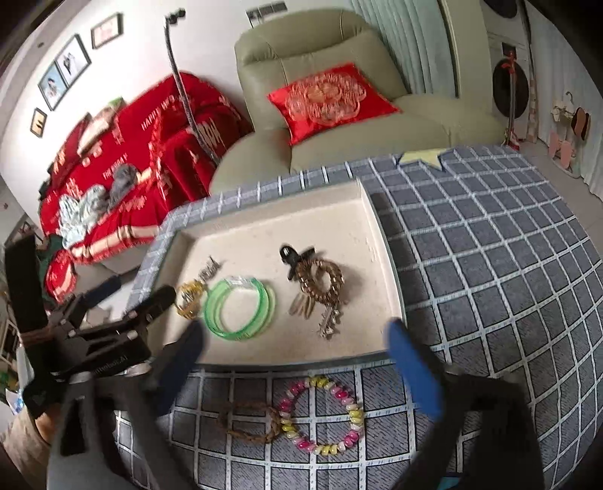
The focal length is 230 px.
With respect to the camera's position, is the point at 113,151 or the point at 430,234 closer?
the point at 430,234

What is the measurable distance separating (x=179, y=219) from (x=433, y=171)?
1.539 ft

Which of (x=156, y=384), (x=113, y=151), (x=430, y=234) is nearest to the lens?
(x=156, y=384)

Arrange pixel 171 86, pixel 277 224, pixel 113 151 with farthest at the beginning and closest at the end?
pixel 113 151, pixel 171 86, pixel 277 224

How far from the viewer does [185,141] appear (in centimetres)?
71.8

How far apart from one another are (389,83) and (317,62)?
356 millimetres

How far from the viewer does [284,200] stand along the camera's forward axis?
0.300 meters

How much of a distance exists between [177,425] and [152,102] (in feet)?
5.320

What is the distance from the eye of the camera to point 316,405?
0.531 ft

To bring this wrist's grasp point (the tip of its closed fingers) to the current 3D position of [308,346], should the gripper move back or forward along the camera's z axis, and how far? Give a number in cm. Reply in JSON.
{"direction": "forward", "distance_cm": 6.7}

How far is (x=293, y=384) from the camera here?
18.0 centimetres

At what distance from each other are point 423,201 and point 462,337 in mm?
177

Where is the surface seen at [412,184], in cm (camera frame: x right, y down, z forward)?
(16.5, -10.2, 28.4)

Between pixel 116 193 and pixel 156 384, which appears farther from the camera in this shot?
pixel 116 193

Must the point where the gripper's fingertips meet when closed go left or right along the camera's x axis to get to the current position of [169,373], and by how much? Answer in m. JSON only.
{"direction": "left", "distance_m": 0.051}

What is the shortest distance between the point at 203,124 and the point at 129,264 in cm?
90.2

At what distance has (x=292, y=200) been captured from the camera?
0.986ft

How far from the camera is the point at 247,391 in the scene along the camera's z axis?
0.186 metres

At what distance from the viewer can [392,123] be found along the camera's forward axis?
0.586m

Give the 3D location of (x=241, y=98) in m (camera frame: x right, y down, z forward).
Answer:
(-0.353, -1.049, 1.245)

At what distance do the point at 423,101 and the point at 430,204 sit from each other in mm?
710

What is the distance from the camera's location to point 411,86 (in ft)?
2.703

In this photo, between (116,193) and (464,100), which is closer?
(464,100)

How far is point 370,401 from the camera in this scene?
151 millimetres

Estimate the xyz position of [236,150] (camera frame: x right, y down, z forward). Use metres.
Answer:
(-0.200, -0.363, 0.715)

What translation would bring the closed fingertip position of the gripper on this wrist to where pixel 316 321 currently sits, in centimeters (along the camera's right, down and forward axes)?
(1.9, 2.3, 8.0)

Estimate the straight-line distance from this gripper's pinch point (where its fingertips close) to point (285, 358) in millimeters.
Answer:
87
